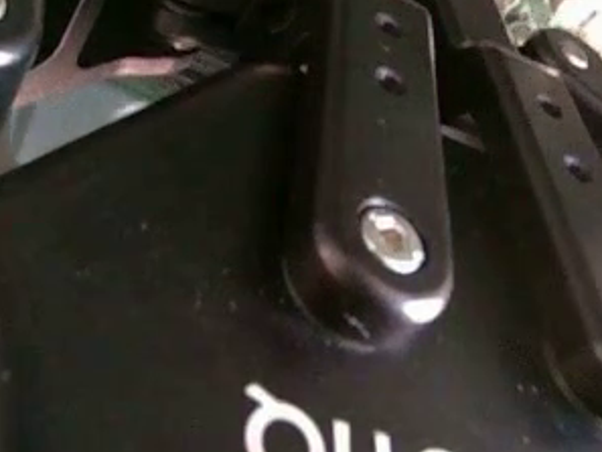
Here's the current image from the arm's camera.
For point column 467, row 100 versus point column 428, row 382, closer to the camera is point column 428, row 382.
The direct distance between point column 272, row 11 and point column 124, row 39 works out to 2.0cm.
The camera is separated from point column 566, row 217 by 7.7cm.
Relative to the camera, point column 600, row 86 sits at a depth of 11.1cm.
